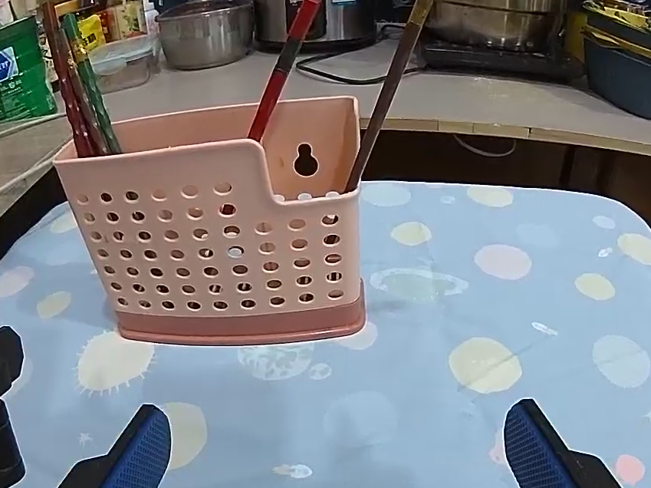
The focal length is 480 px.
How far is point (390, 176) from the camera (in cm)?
67.5
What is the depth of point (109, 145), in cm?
28.5
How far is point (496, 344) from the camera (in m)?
0.31
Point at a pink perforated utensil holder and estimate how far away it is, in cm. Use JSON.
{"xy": [218, 238], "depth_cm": 27.1}
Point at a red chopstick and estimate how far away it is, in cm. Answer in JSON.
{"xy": [307, 9], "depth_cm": 19.0}
